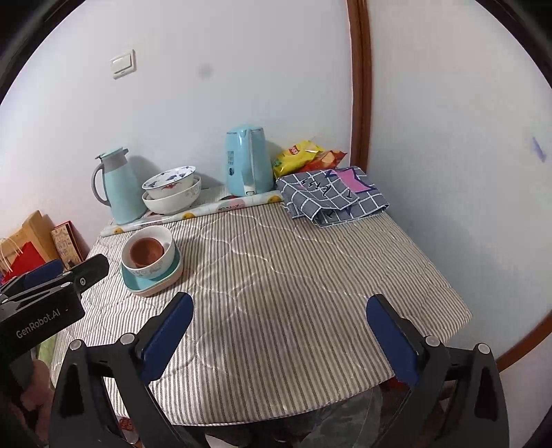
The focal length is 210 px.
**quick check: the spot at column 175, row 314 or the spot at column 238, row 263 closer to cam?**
the spot at column 175, row 314

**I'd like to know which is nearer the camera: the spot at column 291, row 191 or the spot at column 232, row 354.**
the spot at column 232, row 354

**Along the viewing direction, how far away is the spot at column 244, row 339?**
11.6 inches

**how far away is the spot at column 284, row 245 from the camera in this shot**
18.1 inches

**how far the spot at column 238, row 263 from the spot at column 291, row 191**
8.9 inches

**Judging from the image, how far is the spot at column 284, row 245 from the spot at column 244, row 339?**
8.8 inches

